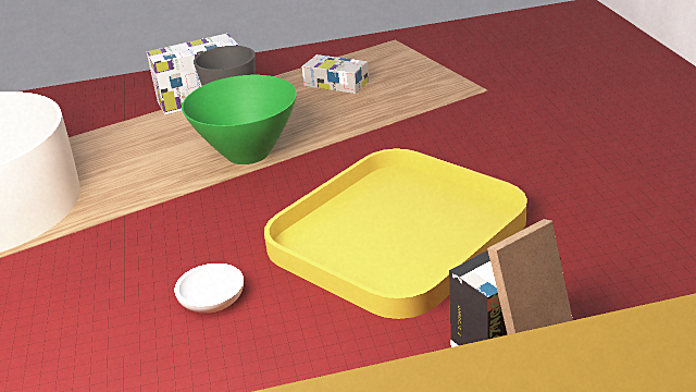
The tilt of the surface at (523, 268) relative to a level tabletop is 72°.
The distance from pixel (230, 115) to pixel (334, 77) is 0.163 metres.
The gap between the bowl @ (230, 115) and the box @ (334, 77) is 0.121 metres.
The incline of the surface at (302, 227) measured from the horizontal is 1°.
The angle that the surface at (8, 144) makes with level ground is 88°.
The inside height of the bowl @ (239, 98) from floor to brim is 0.065 metres.
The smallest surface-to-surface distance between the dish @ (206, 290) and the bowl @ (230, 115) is 0.172 metres.
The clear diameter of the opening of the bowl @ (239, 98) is 0.123 metres.
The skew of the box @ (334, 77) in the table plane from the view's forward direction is 59°.
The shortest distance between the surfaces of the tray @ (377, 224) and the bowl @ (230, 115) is 0.091 metres.
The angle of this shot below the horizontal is 32°.
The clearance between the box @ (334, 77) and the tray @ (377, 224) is 0.189 metres.
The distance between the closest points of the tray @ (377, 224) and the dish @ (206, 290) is 0.039 metres.
